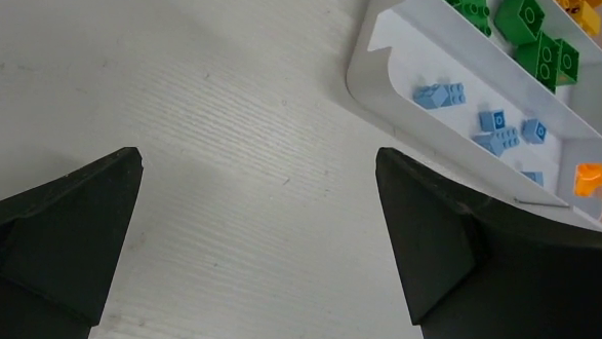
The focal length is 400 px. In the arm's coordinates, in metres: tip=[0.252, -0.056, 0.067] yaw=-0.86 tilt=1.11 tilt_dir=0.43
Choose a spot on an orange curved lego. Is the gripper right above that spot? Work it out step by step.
Orange curved lego: at (590, 175)
Where the gripper would land: (205, 159)
Offset right in the image ≈ 0.371 m
Offset up in the image ≈ -0.012 m
Image right, in the arm's axes = (cos(yaw), sin(yaw)) = (cos(-0.86), sin(-0.86)) = (0.652, -0.758)
Image up, in the arm's axes = (-sin(yaw), cos(yaw)) = (0.758, 0.652)
Move = offset right × image right + offset up × image up = 0.371 × (0.652, -0.758) + (-0.012) × (0.758, 0.652) = (0.233, -0.289) m
Target = tip + move = (0.252, -0.056) + (0.233, -0.289) = (0.485, -0.345) m
Length of the move = √(0.233² + (-0.289)²) = 0.371 m
Lined up (within 0.02 m)? 0.371 ≥ 0.02, so no
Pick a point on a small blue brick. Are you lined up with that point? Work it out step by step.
Small blue brick: at (492, 120)
Where the gripper would land: (205, 159)
Offset right in the image ≈ 0.226 m
Offset up in the image ≈ 0.031 m
Image right, in the arm's axes = (cos(yaw), sin(yaw)) = (cos(-0.86), sin(-0.86)) = (0.652, -0.758)
Image up, in the arm's axes = (-sin(yaw), cos(yaw)) = (0.758, 0.652)
Move = offset right × image right + offset up × image up = 0.226 × (0.652, -0.758) + 0.031 × (0.758, 0.652) = (0.171, -0.151) m
Target = tip + move = (0.252, -0.056) + (0.171, -0.151) = (0.423, -0.207) m
Length of the move = √(0.171² + (-0.151)²) = 0.228 m
Lined up (within 0.02 m)? 0.228 ≥ 0.02, so no
